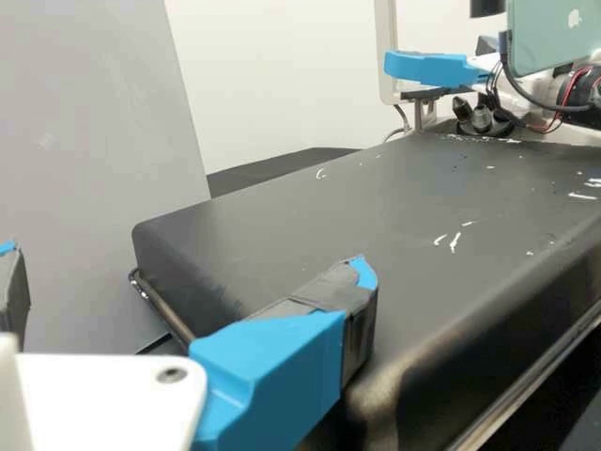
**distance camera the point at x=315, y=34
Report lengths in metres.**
That's 1.170 metres.

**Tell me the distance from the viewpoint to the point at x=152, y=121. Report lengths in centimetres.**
About 36.3 centimetres from the camera.

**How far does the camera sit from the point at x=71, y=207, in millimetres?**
The depth is 333 millimetres.

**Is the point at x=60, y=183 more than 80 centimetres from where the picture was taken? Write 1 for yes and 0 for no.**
0

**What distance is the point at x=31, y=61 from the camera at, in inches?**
Maybe 11.8 inches.

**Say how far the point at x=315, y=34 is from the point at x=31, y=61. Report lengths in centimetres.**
About 99.2 centimetres.

